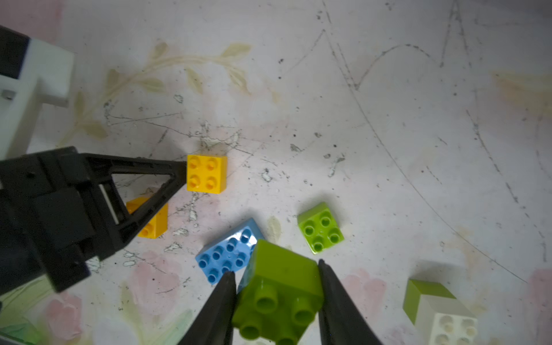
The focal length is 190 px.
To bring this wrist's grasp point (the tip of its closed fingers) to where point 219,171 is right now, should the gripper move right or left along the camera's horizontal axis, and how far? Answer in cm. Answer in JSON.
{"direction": "left", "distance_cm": 4.9}

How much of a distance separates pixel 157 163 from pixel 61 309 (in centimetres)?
23.6

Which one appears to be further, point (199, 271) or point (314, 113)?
point (199, 271)

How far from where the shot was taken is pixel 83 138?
0.203 m

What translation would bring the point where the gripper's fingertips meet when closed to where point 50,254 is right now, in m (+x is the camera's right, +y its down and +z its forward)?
(-0.111, -0.012, 0.000)

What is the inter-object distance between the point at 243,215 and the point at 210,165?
2.36 inches

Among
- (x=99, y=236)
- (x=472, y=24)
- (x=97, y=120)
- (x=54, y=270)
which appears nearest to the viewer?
(x=54, y=270)

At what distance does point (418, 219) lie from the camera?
0.185 meters

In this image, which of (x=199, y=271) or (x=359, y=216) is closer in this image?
(x=359, y=216)

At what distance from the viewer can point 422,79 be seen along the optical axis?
0.556 ft

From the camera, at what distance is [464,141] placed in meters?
0.173

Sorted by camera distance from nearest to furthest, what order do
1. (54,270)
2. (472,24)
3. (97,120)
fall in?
(54,270) < (472,24) < (97,120)

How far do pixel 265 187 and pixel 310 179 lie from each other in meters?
0.044

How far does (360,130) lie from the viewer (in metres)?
0.179

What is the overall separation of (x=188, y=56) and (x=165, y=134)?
7.3 centimetres

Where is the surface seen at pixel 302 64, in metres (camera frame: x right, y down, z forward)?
(0.026, -0.089, 0.176)

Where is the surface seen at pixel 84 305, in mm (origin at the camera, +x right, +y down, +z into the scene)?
(-224, 150, 230)

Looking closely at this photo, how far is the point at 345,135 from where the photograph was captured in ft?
0.593

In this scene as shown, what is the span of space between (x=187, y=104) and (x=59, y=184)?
0.115 m

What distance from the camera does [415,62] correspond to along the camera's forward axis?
0.168 metres

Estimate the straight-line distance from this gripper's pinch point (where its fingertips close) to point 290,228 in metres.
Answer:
0.103

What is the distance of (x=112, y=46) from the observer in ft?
0.617

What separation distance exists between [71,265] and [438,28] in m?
0.299

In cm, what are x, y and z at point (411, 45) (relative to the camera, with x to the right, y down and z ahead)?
(11.9, -10.0, 16.7)

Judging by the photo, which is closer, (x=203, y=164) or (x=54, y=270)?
(x=54, y=270)

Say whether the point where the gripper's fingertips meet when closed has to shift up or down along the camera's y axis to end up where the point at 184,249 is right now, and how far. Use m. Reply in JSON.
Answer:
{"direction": "down", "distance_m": 0.029}

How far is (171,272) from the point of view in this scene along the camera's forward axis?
214 millimetres
